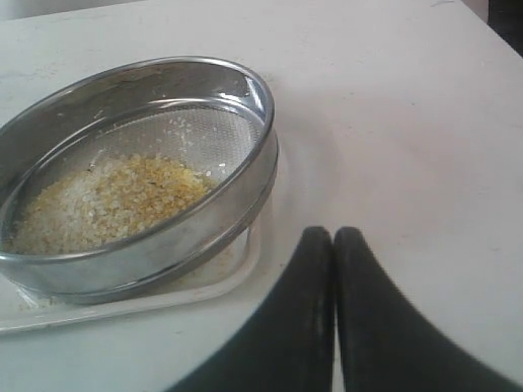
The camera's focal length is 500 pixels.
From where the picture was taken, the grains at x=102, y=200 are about 14.0 inches away.
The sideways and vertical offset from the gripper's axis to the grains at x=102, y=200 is 6.1 inches to the left and 3.7 inches down.
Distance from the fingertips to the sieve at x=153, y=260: 7.5 inches.
